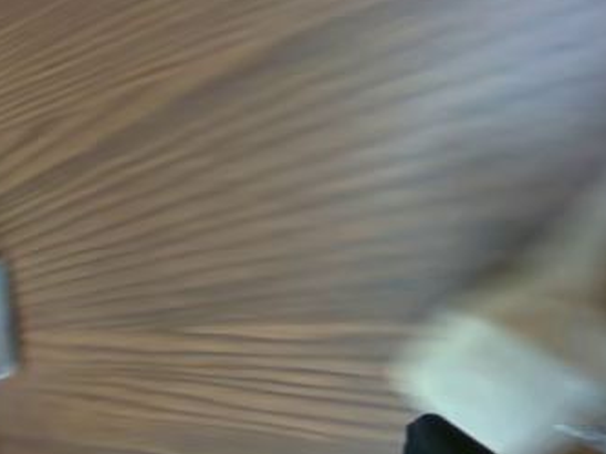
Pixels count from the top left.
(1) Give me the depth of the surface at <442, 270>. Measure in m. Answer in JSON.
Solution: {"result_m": 0.229}
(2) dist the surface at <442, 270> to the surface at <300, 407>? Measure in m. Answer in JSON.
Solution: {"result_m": 0.092}
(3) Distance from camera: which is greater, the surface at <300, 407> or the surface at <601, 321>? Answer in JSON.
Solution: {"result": "surface at <300, 407>"}
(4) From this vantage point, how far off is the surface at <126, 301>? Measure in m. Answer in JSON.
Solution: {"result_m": 0.303}
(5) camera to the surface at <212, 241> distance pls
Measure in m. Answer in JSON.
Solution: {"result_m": 0.271}
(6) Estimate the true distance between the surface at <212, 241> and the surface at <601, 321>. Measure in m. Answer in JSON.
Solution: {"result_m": 0.153}
